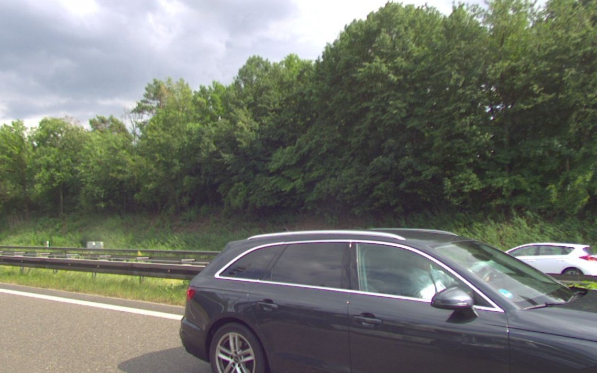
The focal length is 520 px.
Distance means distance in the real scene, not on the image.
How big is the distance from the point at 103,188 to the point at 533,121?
44.6m

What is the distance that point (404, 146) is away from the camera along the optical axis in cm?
3660

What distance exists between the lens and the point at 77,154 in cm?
6680

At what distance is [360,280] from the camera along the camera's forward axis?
5422 mm

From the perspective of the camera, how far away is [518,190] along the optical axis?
36.1 meters

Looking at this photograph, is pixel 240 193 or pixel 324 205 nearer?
pixel 324 205

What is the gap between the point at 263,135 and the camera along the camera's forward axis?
4967 centimetres

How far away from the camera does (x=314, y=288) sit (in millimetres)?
5129

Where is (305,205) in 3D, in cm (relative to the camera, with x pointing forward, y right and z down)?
(4175, 47, 149)

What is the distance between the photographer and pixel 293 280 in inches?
207

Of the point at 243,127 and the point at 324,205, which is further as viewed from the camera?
the point at 243,127

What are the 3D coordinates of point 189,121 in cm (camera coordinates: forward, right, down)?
(5786, -1214, -701)

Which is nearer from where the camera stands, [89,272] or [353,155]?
[89,272]

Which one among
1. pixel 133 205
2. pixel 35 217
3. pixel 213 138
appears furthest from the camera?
pixel 35 217

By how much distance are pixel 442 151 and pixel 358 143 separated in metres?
6.92

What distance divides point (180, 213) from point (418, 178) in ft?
93.9

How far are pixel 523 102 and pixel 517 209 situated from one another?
6413 mm

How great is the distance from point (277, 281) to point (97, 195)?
188 ft

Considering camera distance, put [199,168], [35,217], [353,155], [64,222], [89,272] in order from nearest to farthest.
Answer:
[89,272] → [353,155] → [199,168] → [64,222] → [35,217]

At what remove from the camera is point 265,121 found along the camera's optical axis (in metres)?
47.8

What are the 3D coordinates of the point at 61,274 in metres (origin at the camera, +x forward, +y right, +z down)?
(13.68, -6.53, 2.35)

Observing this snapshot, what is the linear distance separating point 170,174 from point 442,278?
5252 centimetres

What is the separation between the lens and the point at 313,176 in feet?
135
